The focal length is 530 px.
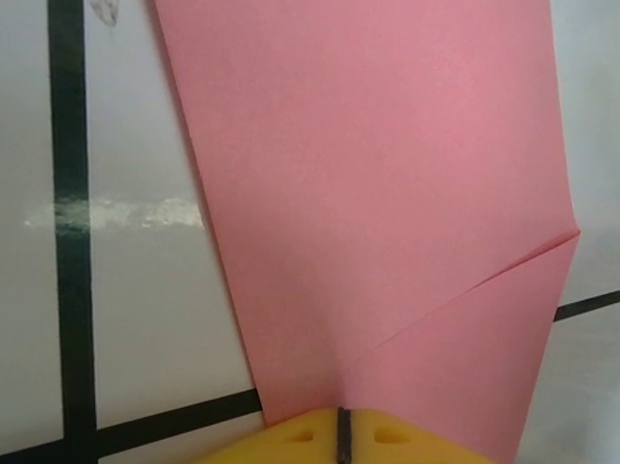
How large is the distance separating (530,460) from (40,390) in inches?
4.94

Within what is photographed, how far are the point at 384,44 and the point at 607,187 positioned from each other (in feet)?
0.312

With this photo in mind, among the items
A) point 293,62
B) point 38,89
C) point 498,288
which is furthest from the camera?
point 498,288

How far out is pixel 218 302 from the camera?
0.258 feet

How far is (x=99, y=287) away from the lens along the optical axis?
0.068 m

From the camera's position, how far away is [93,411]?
69 mm

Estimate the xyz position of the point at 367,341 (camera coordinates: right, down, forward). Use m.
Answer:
(0.011, 0.020, 0.098)

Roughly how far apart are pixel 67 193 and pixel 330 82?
44mm

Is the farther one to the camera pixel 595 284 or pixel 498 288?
pixel 595 284

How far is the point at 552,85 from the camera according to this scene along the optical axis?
127 mm

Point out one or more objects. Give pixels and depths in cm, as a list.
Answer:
- paper (365, 158): 9.3 cm

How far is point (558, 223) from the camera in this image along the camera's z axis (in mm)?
135

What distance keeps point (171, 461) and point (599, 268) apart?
132 millimetres

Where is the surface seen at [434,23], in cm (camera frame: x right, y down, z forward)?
(2.4, -4.0, 10.0)

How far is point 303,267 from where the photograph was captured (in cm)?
8.7

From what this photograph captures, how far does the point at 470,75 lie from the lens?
108mm

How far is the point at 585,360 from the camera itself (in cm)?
15.3

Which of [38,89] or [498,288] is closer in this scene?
[38,89]
